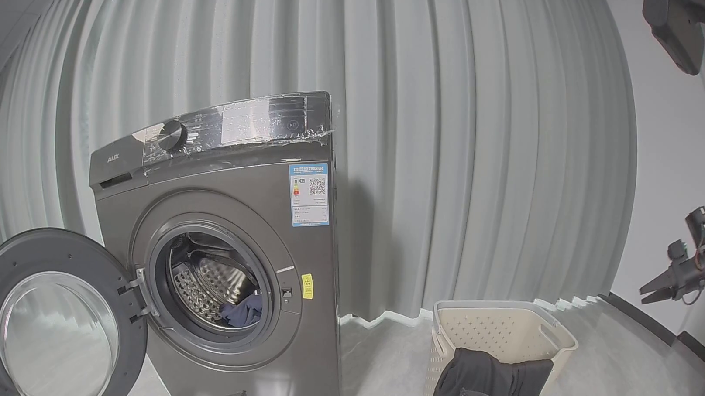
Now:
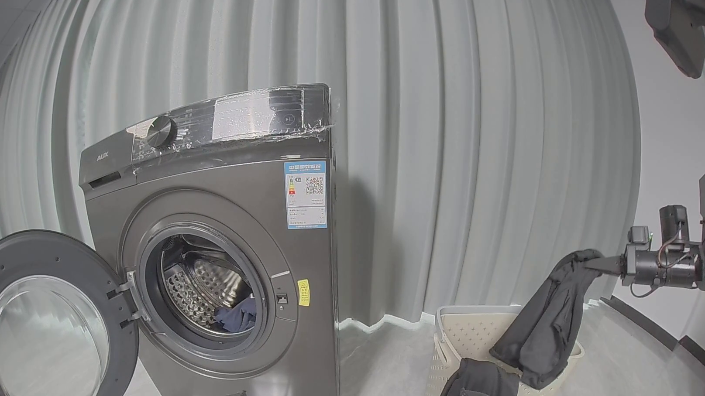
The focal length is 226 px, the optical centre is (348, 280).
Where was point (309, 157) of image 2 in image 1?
[312, 160]
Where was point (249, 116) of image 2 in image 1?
[255, 121]
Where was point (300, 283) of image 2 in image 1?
[304, 277]
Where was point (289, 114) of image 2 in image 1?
[293, 120]
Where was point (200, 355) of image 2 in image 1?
[207, 349]
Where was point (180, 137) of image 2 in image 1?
[190, 140]
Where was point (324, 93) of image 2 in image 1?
[325, 100]
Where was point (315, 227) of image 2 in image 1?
[318, 225]
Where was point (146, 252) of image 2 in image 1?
[156, 249]
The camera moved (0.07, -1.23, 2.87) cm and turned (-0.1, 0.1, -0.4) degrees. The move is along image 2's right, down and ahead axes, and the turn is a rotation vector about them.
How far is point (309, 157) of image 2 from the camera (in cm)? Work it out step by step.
Match in image 1: (312, 160)
Lens distortion: too large to triangulate
Depth by eye ≈ 32.7 cm
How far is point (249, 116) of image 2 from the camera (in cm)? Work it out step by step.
Match in image 1: (255, 121)
Lens distortion: too large to triangulate
Depth by eye ≈ 29.1 cm
